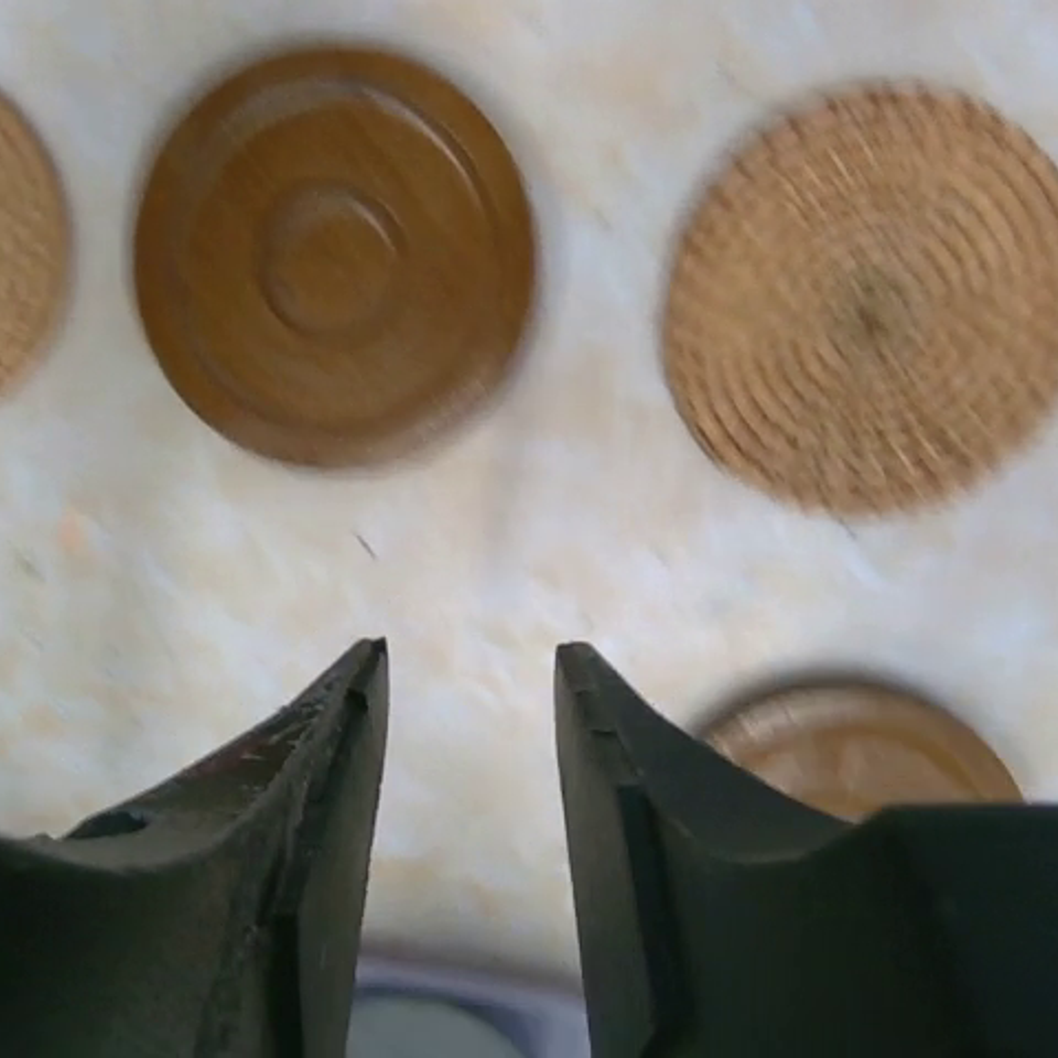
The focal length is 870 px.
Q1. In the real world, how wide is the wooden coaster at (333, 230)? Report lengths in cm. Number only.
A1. 10.5

